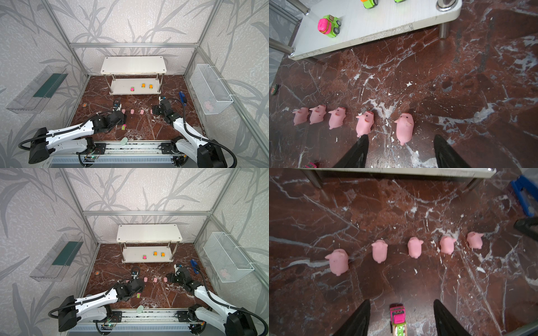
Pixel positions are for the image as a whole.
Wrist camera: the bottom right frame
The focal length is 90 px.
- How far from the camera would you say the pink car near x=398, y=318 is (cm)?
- 17 centimetres.
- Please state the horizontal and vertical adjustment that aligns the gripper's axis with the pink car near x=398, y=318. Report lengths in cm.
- Left by 1 centimetre, down by 9 centimetres.
